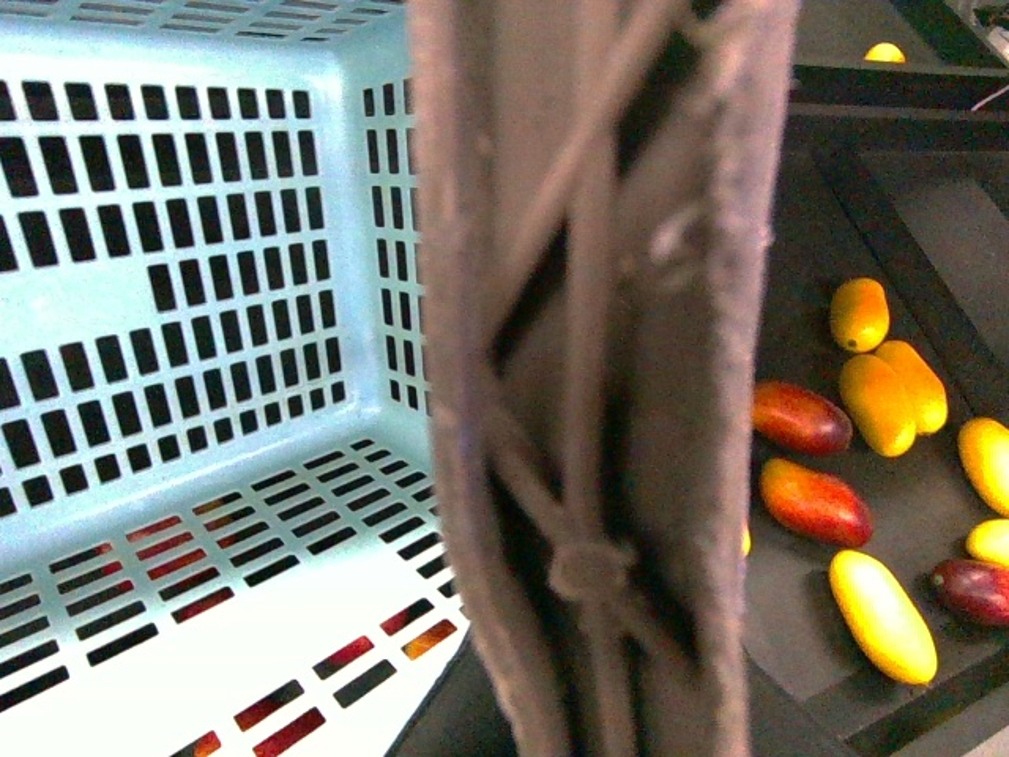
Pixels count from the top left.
Question: Compared with the basket seen at x=226, y=576, is the mango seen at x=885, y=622 on the right or the left in the picture?
Answer: right

Question: Measured from the camera, is the basket seen at x=226, y=576 closer or farther than the mango?
Answer: closer

Question: Is the width of the mango greater than 3 cm?
Answer: Yes.

